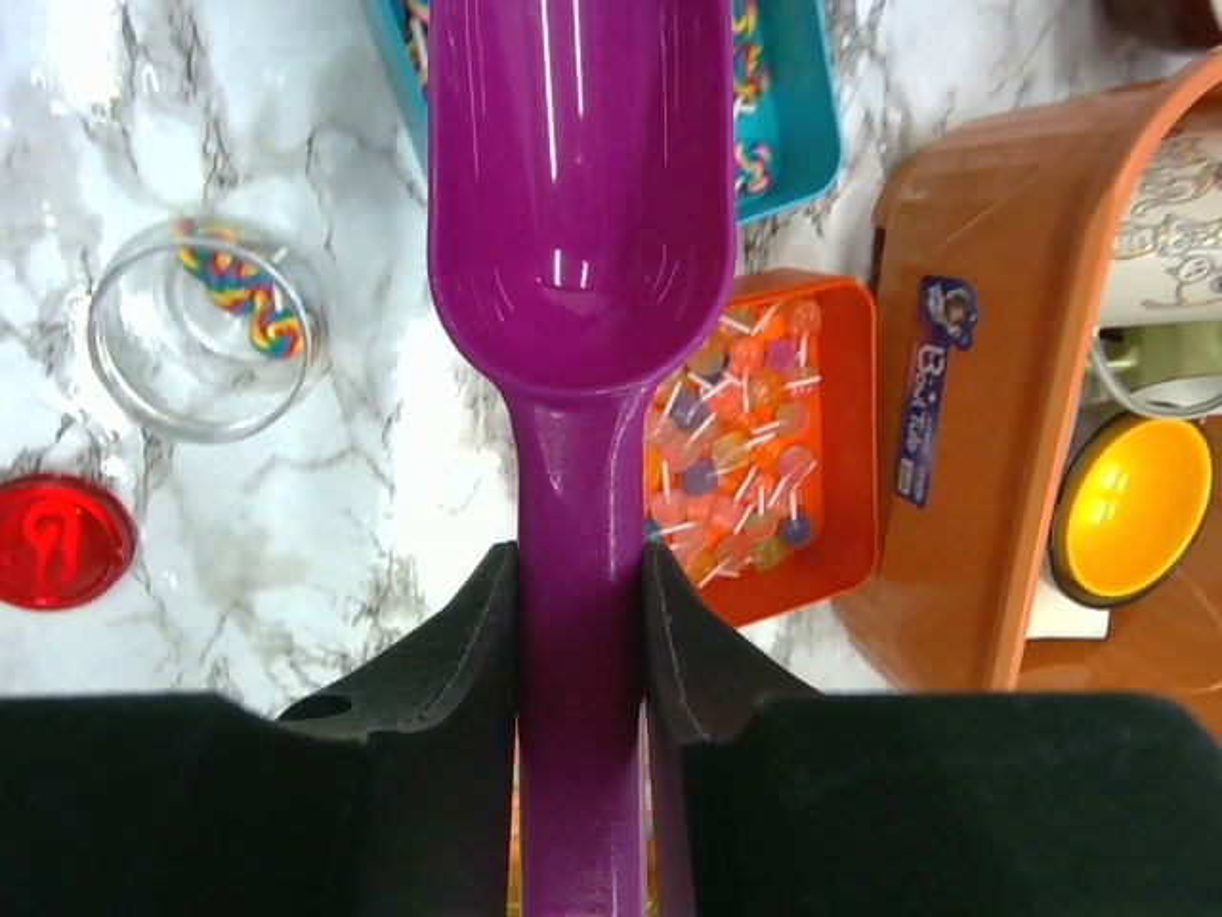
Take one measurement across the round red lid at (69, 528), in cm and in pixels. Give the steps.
Physical size ≈ 6.3 cm
Edges: (69, 474), (69, 608)
Size in pixels = 608 - 474 = 134 px
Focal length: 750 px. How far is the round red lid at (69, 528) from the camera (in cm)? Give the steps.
Depth = focal length × physical size / size in pixels = 750 × 6.3 / 134 = 35.3 cm
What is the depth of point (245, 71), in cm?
31.2
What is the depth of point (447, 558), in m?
0.413
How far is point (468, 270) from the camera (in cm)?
14.8
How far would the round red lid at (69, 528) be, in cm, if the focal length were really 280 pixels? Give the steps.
Depth = focal length × physical size / size in pixels = 280 × 6.3 / 134 = 13.2 cm
